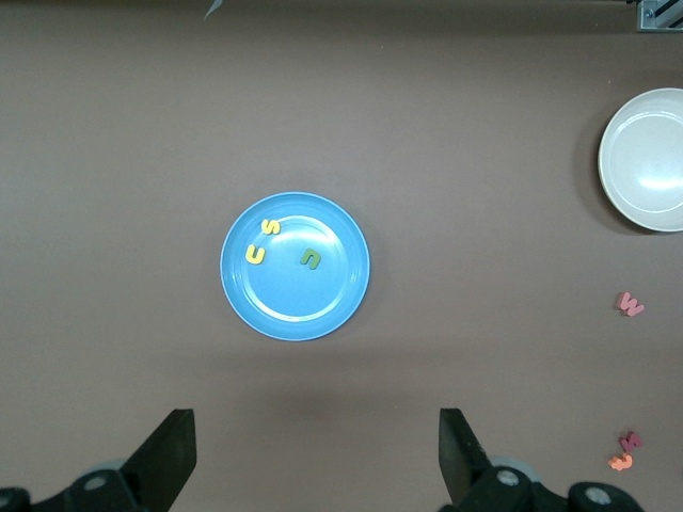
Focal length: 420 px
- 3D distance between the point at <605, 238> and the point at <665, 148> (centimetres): 15.0
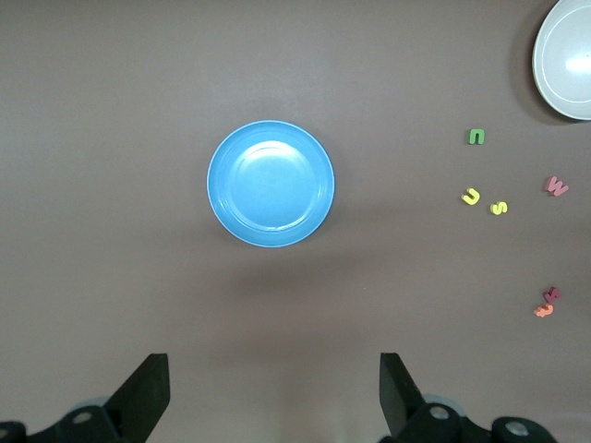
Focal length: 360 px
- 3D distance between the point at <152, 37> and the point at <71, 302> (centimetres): 45.5
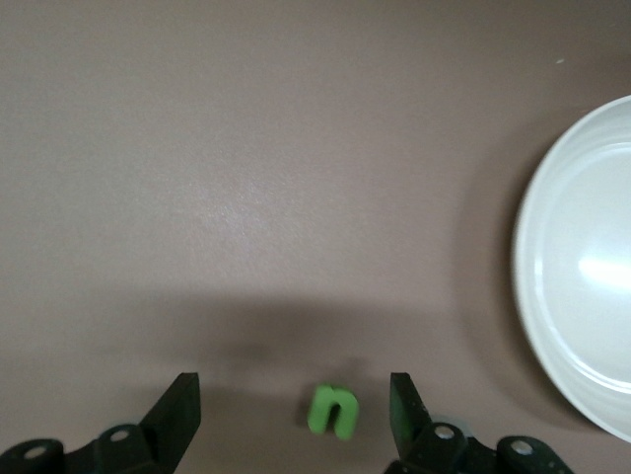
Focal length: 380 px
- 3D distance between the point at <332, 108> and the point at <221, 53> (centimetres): 6.8
